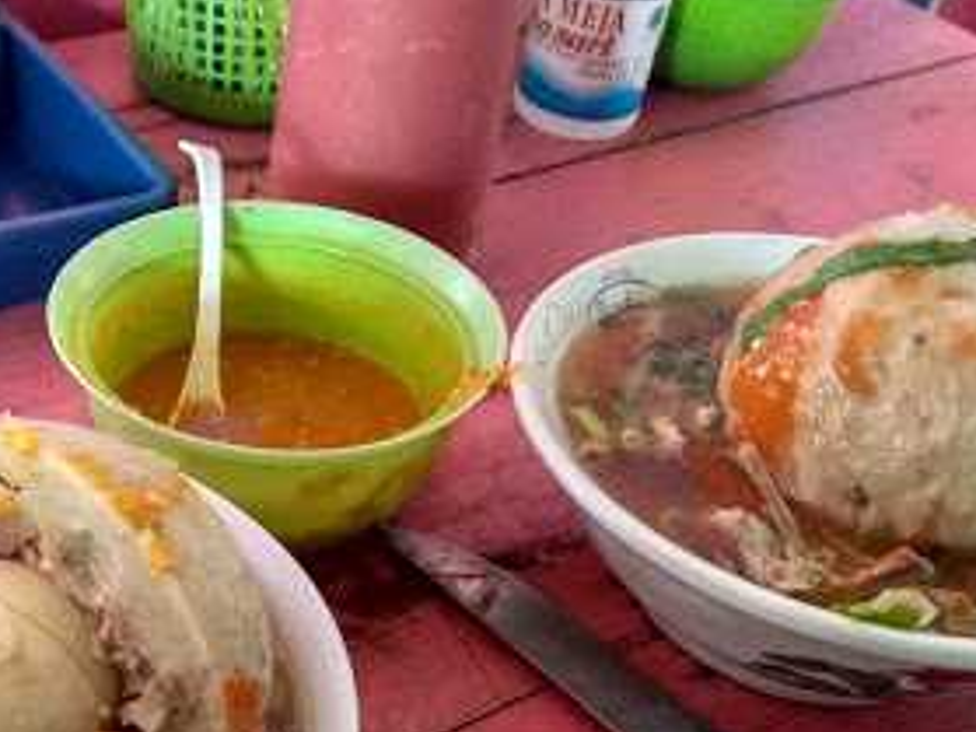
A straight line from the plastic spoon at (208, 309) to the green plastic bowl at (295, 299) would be 0.028 m long.
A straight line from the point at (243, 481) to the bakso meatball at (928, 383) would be 0.156 m long.
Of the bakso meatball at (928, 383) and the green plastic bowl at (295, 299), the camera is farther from the green plastic bowl.
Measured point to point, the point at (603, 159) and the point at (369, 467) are 0.275 m apart.
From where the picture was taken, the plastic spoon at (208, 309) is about 0.573 m away.
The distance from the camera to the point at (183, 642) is 0.435 m.
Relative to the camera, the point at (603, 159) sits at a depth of 0.753 m.
